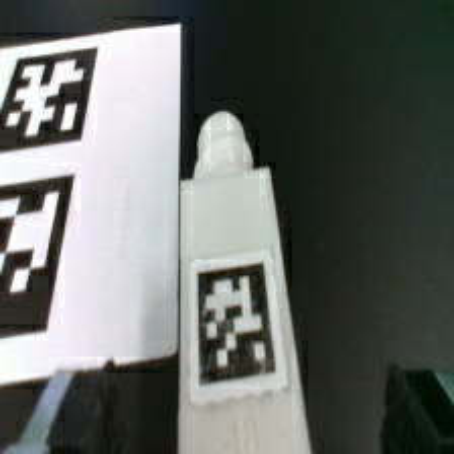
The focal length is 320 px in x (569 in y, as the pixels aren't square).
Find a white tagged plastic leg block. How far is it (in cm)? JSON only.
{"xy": [240, 386], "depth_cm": 8.2}
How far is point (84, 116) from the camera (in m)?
0.17
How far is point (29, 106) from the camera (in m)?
0.18
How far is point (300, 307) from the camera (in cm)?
12.4
